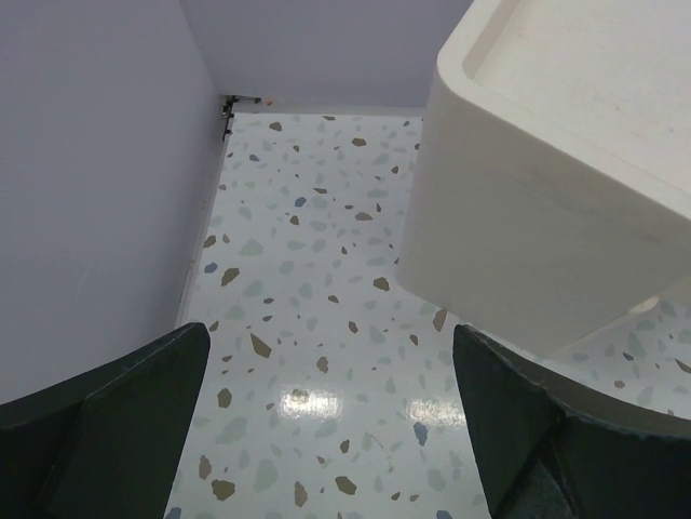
[request] From the camera, how far is the surface at (441, 208)? (in mm) Return JSON.
[reply] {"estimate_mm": 307}
[request] How far off is the surface at (64, 245) from the surface at (102, 252)? (in mm) Return JSON.
[reply] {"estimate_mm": 48}
[request] i need the depth for the surface at (256, 254)
(in mm) Return JSON.
[reply] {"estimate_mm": 489}
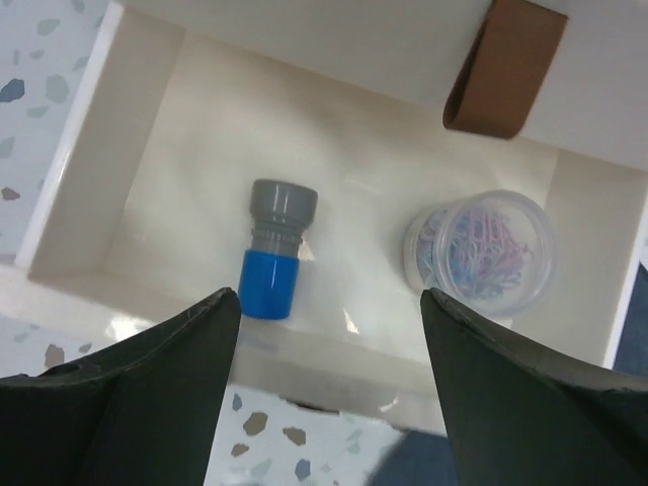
[request] From the camera, how far is the surface at (477, 383)? (in mm) Return JSON.
[reply] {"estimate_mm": 95}
[request] How far off is the surface at (386, 191) from the surface at (379, 168)? (in mm) Return JSON.
[reply] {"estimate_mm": 14}
[request] i need the depth for the surface at (379, 168)
(in mm) Return JSON.
[reply] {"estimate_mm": 224}
